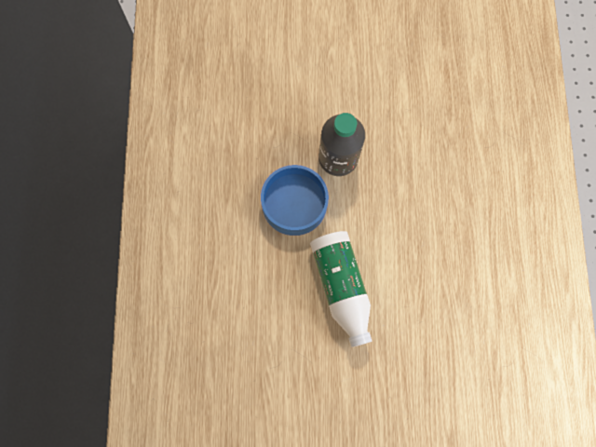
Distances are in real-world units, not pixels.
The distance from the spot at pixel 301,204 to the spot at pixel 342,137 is 0.136 m.
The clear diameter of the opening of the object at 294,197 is 0.090 m.
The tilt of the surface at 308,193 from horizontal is 0 degrees.
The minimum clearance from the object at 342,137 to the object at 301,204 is 0.021 m.
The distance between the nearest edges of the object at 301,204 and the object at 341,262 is 0.021 m.
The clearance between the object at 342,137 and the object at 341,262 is 0.096 m.
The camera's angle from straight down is 14 degrees.
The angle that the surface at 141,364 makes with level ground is 0 degrees.
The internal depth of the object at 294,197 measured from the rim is 0.030 m.
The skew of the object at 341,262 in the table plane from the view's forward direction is 19 degrees.
